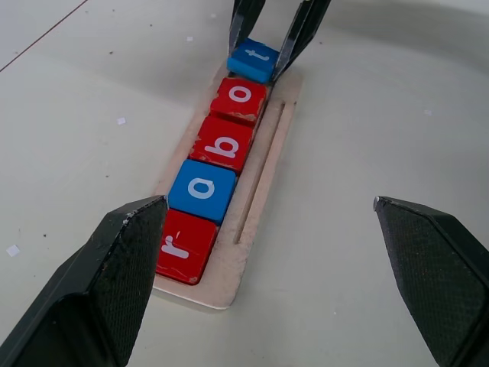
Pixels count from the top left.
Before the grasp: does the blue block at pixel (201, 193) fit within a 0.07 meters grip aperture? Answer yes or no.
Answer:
Yes
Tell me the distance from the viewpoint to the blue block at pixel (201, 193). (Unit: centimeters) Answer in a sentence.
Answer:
Seen from the camera, the blue block at pixel (201, 193) lies at a depth of 16.5 centimeters.
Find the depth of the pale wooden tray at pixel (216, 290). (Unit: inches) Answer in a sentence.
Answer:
The pale wooden tray at pixel (216, 290) lies at roughly 5.8 inches from the camera.
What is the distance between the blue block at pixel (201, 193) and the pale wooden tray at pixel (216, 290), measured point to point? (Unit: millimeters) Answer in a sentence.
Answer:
As the crow flies, the blue block at pixel (201, 193) to the pale wooden tray at pixel (216, 290) is 51 millimeters.
